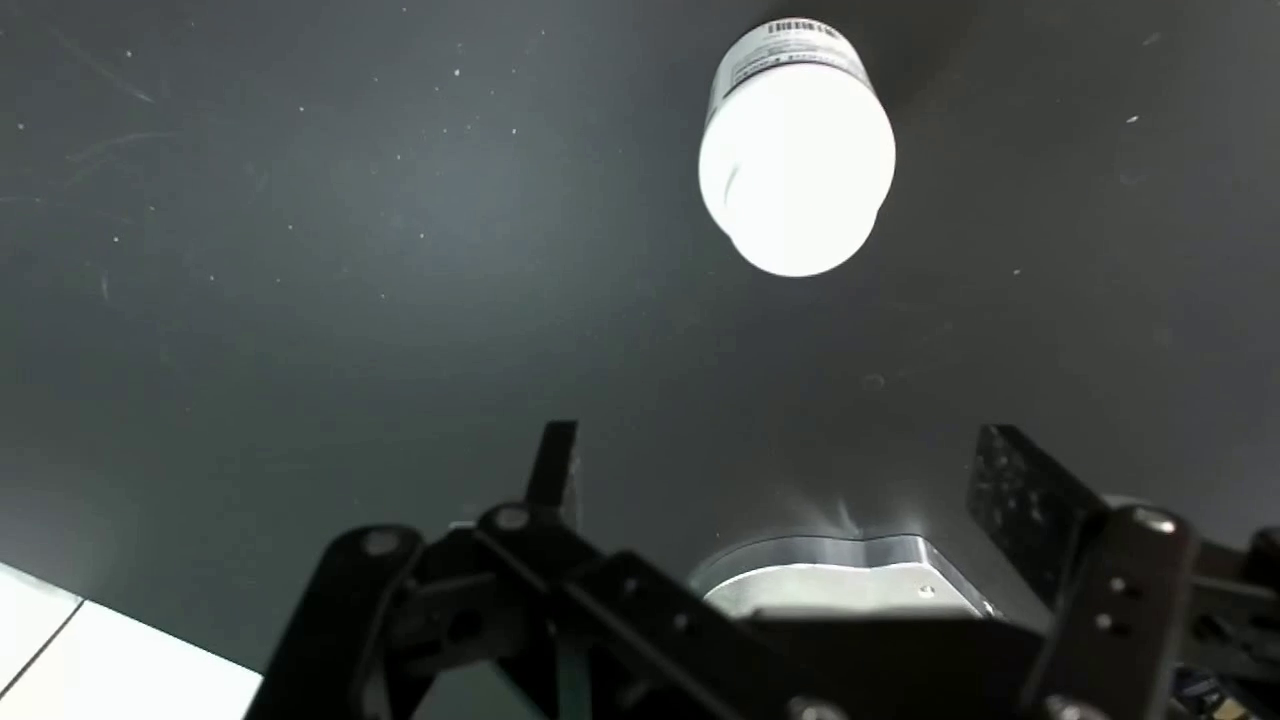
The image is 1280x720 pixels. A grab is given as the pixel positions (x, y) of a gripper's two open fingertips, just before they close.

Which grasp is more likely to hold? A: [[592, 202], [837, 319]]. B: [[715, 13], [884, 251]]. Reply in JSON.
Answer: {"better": "B", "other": "misses"}

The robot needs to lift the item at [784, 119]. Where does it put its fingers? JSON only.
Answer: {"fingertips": [[667, 174], [928, 121]]}

